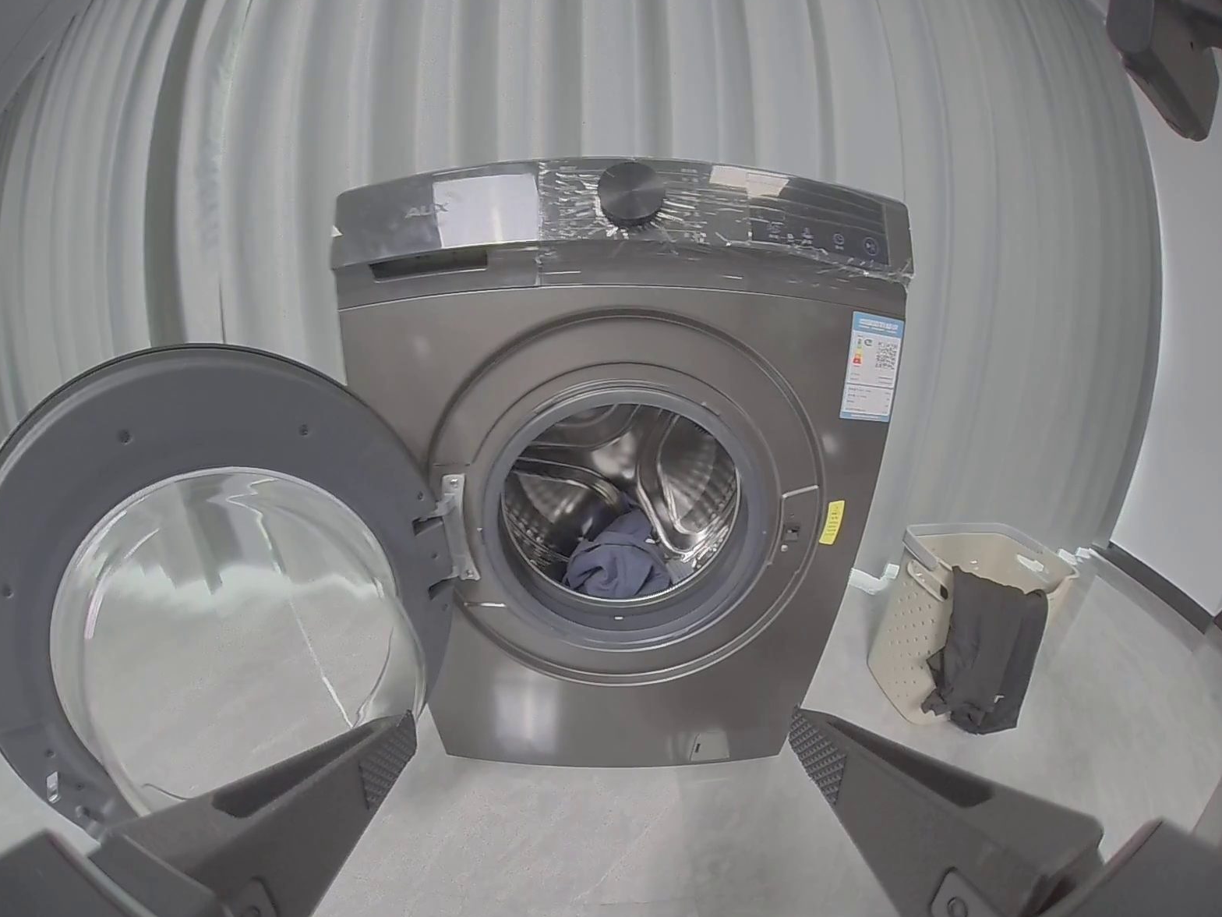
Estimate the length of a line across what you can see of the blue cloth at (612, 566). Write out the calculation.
Physical size ≈ 10.4 cm
Opposite edges: (599, 532), (625, 598)
Size in the image = √((625 − 599)² + (598 − 532)²) = 71 px
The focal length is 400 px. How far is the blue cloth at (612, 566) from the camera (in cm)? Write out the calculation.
Depth = focal length × physical size / size in the image = 400 × 10.4 / 71 = 58.6 cm
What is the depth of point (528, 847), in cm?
50.0
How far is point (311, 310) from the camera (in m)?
0.812
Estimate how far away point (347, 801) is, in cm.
6.5
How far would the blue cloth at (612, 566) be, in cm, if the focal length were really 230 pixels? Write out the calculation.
Depth = focal length × physical size / size in the image = 230 × 10.4 / 71 = 33.7 cm
